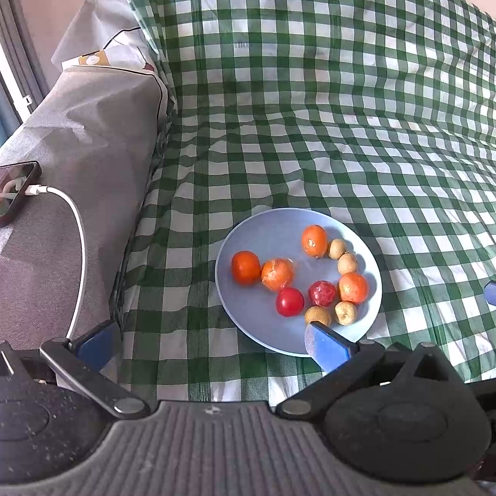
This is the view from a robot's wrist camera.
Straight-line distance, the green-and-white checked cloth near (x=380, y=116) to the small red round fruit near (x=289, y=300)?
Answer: 21.7in
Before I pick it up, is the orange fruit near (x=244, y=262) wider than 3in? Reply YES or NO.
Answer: NO
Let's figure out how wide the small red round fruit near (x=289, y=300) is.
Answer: 1.2in
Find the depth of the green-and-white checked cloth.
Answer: 21.0in
